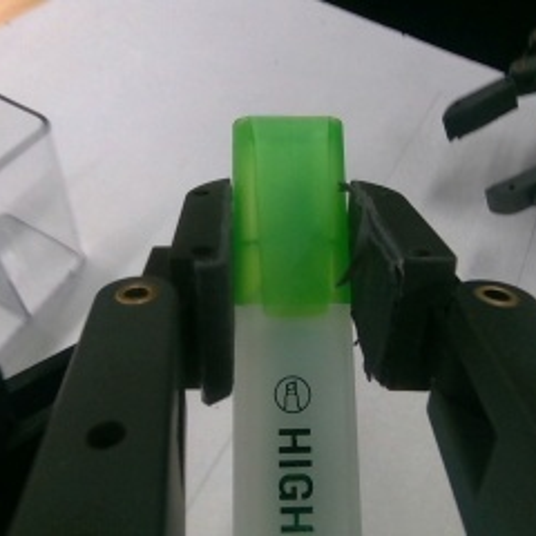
the green cap tip-to-tip length = 3.8 centimeters
lens-to-green highlighter distance = 9.1 centimeters
the green cap est. width = 2.1 centimeters
distance camera to the green cap = 9.0 centimeters
3D dist the green cap seen at (291, 224) to the green highlighter seen at (293, 385) = 3.0 centimeters
